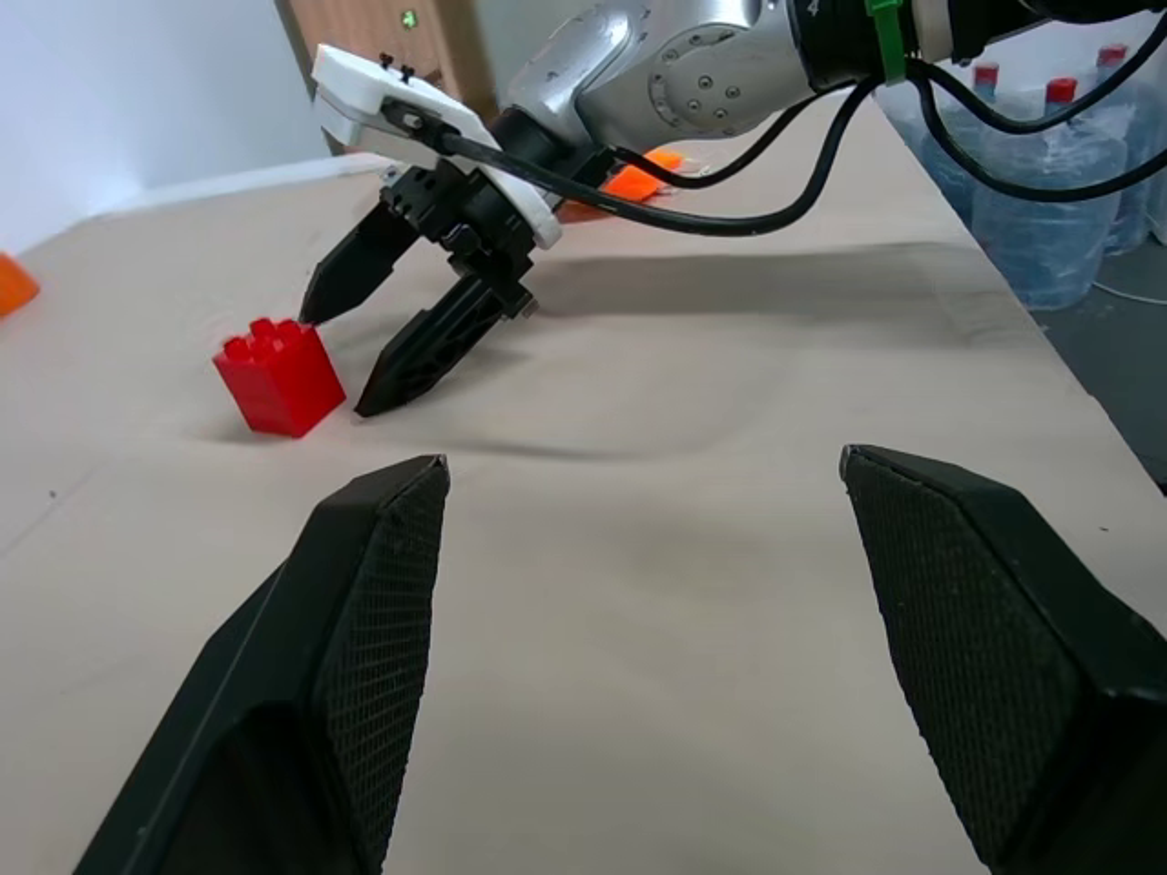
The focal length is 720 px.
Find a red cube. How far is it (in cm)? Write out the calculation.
Pixel: (278, 372)
Edge pixels: (252, 323), (310, 428)
Apparent span = sqrt((310 - 252)^2 + (428 - 323)^2) = 120 px
Real span ≈ 4.9 cm
Depth = focal length * real span / apparent span = 720 * 4.9 / 120 = 29.4 cm
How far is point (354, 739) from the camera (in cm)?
6.5
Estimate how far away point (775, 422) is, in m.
0.25
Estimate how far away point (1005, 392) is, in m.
0.24
